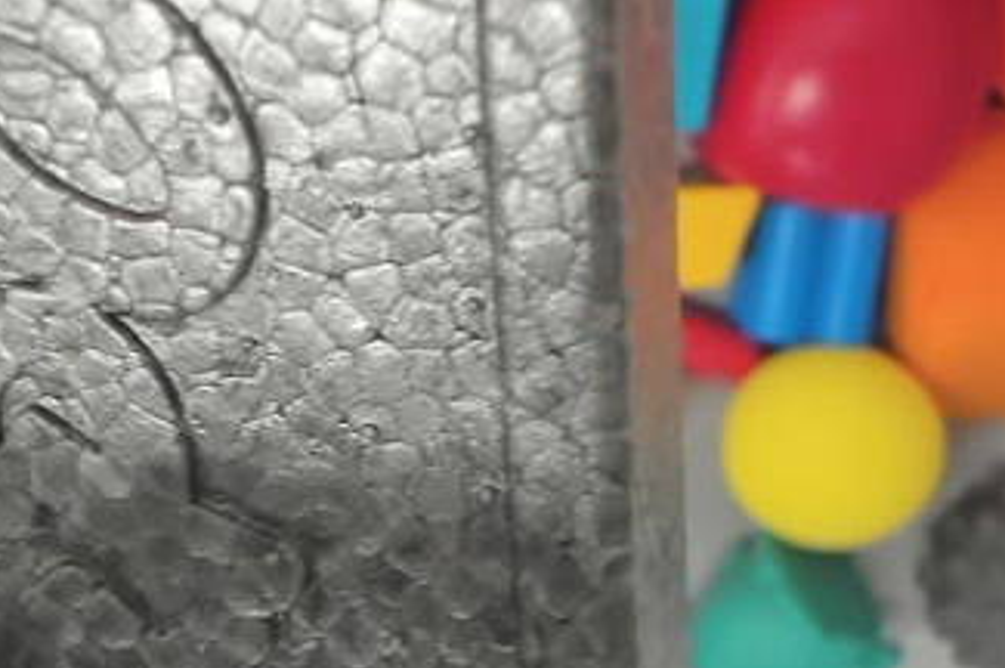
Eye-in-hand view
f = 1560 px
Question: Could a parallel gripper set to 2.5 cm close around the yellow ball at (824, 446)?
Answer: no

